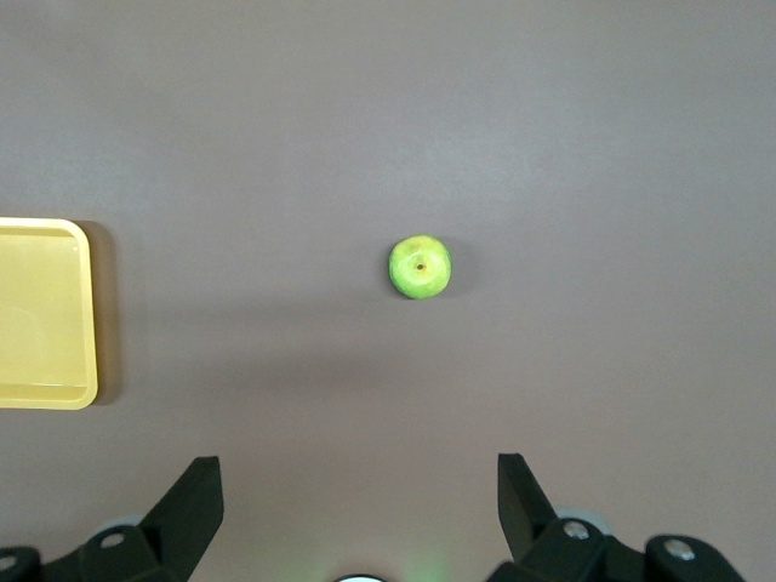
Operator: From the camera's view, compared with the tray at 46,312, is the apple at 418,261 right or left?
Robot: right
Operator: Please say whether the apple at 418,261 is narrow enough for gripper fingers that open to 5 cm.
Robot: no
